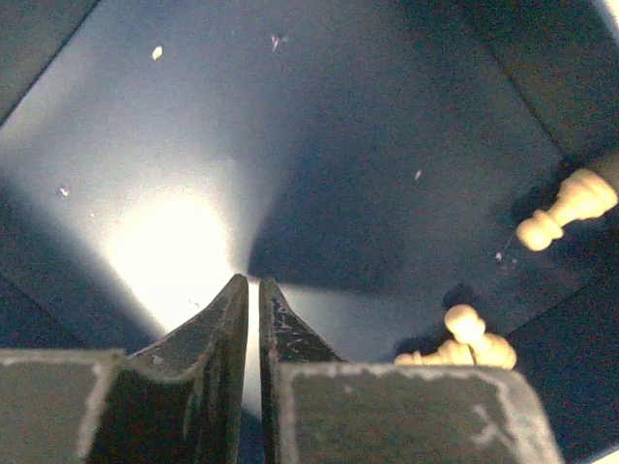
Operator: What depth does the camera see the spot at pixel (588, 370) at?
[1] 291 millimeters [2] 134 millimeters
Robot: [2] 134 millimeters
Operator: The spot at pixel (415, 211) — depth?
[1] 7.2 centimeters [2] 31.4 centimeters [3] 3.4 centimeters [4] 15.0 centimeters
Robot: [4] 15.0 centimeters
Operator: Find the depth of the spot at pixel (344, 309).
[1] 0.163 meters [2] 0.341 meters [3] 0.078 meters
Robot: [1] 0.163 meters
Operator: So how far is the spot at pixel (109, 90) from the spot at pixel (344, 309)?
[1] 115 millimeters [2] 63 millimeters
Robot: [1] 115 millimeters
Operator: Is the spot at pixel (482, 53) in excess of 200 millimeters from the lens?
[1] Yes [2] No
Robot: [2] No
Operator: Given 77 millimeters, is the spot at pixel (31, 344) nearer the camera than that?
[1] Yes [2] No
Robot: [2] No
